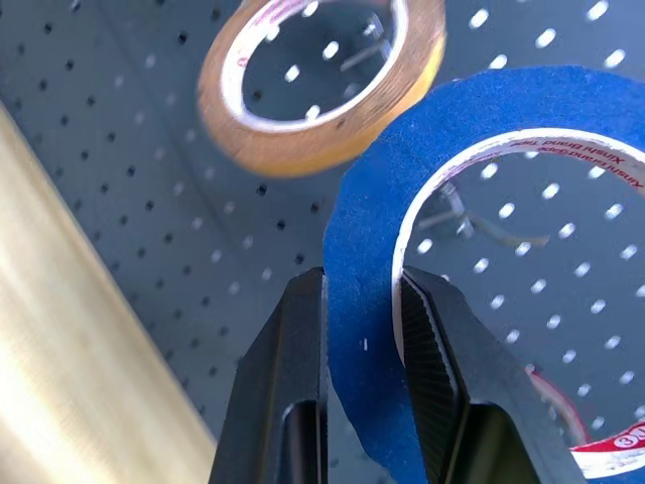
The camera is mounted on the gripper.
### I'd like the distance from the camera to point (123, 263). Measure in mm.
268 mm

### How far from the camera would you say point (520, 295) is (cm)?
21.2 cm

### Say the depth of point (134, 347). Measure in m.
0.281 m

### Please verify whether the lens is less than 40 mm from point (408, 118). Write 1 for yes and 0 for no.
0

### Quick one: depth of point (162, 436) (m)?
0.284 m

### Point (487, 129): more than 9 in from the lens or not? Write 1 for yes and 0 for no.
0

